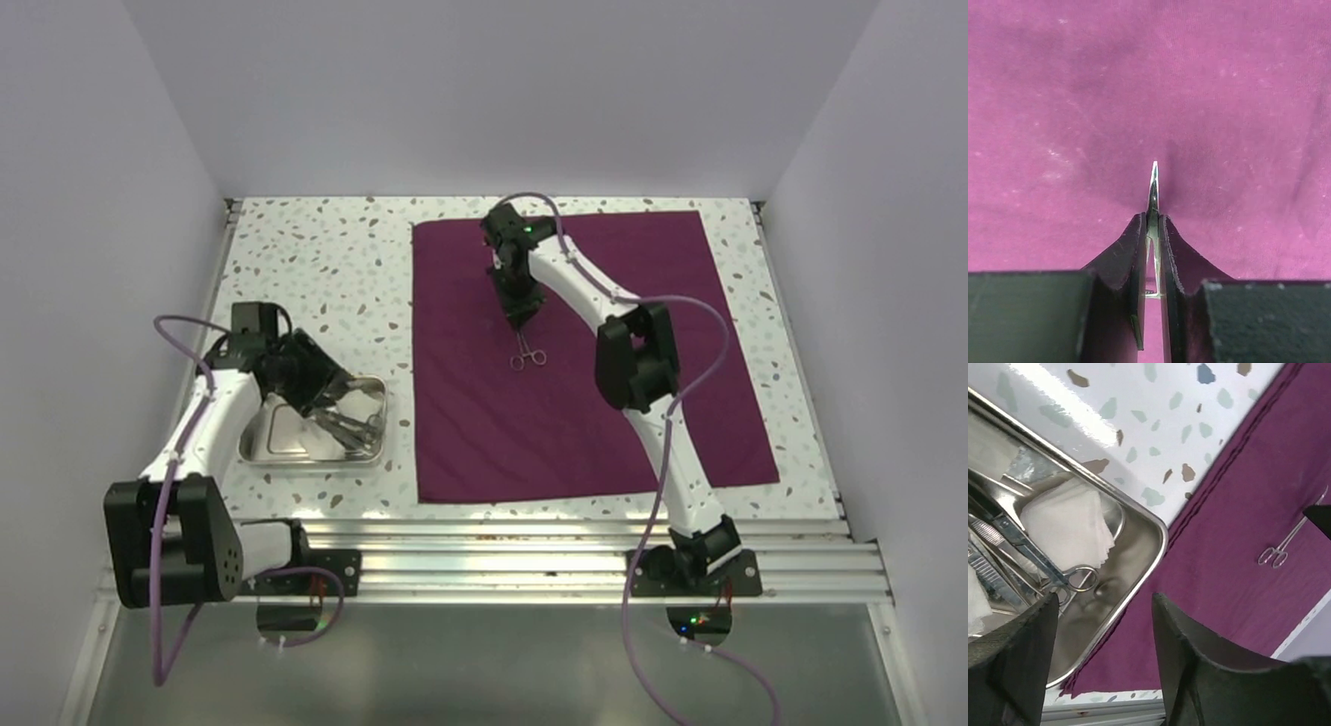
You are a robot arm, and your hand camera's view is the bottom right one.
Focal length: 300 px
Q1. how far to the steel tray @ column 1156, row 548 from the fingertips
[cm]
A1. 7.6 cm

